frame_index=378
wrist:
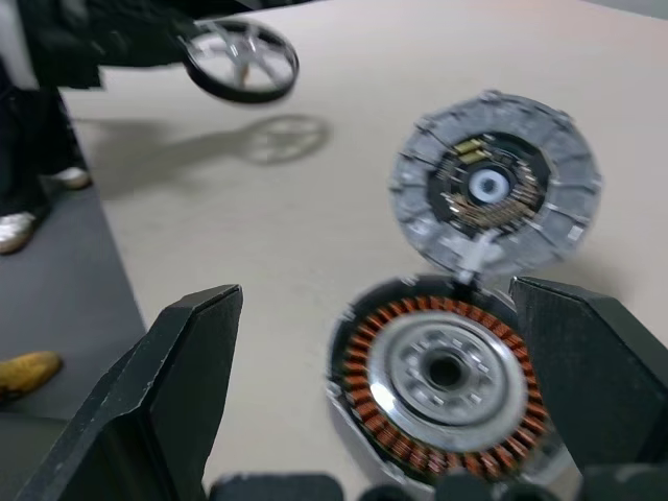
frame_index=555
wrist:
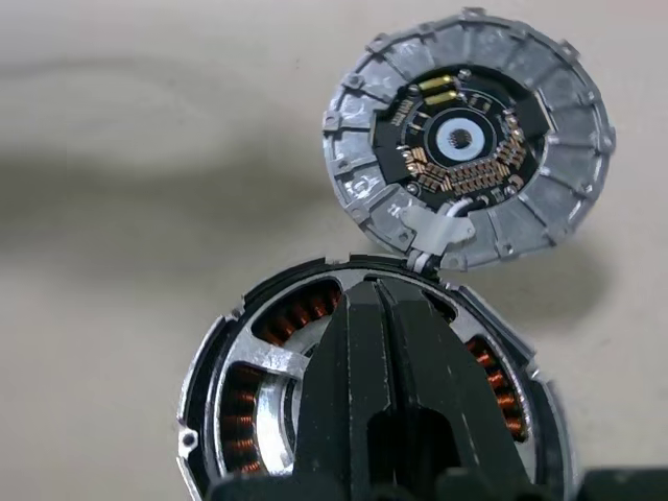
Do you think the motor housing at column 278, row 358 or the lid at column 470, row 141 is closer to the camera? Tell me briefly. That's the motor housing.
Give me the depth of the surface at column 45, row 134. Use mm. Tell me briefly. Looks like 192 mm.
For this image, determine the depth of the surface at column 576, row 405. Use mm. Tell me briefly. It's 139 mm away.
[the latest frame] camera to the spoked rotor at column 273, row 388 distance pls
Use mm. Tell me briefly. Roughly 104 mm.
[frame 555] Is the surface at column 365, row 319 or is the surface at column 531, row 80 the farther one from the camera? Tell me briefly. Looks like the surface at column 531, row 80.
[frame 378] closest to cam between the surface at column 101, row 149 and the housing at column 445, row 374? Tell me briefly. The nearer one is the housing at column 445, row 374.
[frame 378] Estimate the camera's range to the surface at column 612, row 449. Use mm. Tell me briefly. Close to 68 mm.
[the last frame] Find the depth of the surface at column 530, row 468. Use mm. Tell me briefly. Roughly 95 mm.
